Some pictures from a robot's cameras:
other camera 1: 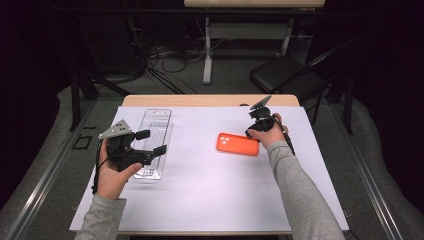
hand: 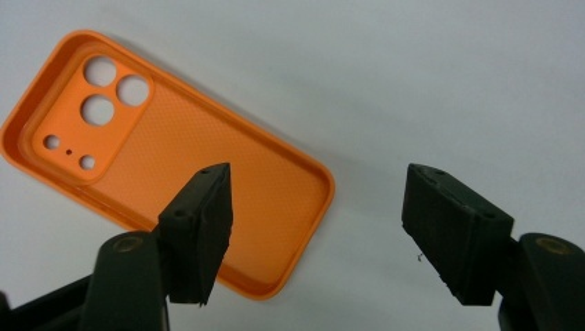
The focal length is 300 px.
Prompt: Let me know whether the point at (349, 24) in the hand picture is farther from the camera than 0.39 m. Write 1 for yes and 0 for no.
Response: 0

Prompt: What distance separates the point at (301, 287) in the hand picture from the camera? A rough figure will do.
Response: The camera is separated from the point at (301, 287) in the hand picture by 0.16 m.

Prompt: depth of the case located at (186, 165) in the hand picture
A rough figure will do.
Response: Measured from the camera, the case located at (186, 165) in the hand picture is 0.16 m away.

